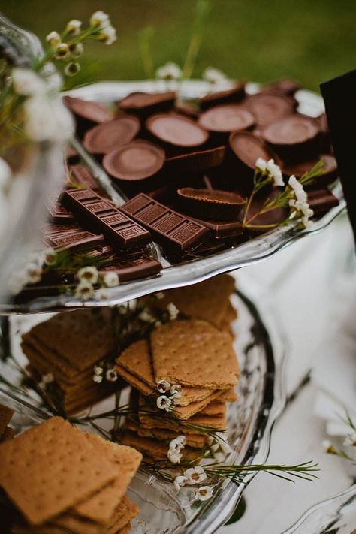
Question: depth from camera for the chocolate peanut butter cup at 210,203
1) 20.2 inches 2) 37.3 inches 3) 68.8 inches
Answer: 1

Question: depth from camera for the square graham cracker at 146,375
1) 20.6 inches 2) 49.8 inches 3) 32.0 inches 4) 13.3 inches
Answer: 1

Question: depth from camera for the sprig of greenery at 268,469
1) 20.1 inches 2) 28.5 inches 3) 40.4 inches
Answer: 1

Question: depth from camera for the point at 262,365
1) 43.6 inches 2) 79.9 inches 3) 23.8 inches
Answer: 3

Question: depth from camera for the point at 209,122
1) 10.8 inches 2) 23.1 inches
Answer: 2

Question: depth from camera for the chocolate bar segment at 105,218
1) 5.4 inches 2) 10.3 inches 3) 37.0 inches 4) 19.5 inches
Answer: 4

